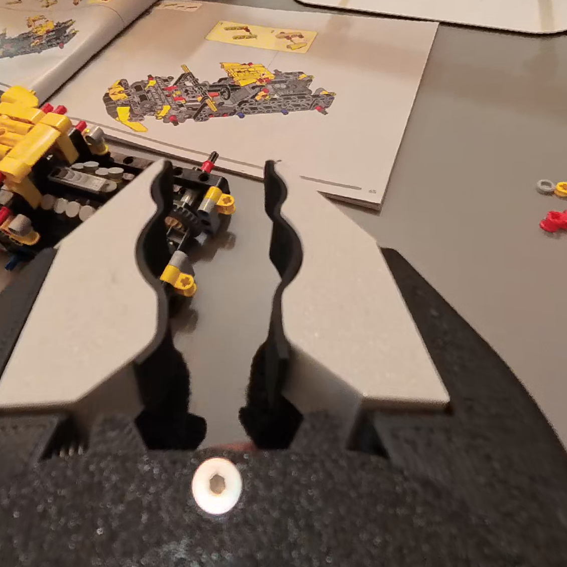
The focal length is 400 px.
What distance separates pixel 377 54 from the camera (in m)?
0.287

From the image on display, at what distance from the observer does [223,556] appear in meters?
0.050

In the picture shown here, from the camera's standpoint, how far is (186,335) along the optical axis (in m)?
0.193

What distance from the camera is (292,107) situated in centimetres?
26.2

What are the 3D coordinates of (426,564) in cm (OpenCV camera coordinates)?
(1.4, 2.9, 5.3)

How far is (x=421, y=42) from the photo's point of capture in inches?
11.46

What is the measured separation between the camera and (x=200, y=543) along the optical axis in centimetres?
5.0

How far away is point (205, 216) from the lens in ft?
0.652

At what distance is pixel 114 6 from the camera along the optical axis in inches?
11.81

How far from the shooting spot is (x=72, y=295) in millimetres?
77
